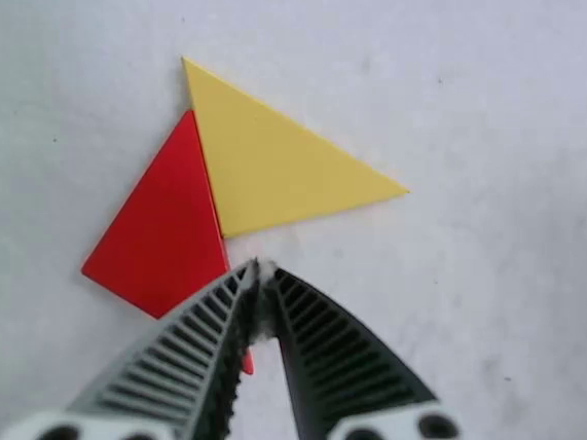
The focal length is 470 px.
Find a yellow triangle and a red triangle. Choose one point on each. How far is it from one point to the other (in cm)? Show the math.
Yellow triangle: pixel (279, 162), depth ≈ 15.7 cm
Red triangle: pixel (162, 233), depth ≈ 15.9 cm
Difference across the image ≈ 4.6 cm
Depth difference = 15.9 − 15.7 = 0.2 cm
Distance = √(difference across the image² + depth difference²) = √(4.6² + 0.2²) = 4.6 cm
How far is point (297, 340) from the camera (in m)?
0.100
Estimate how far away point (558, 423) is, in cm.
15.8
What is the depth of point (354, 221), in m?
0.159
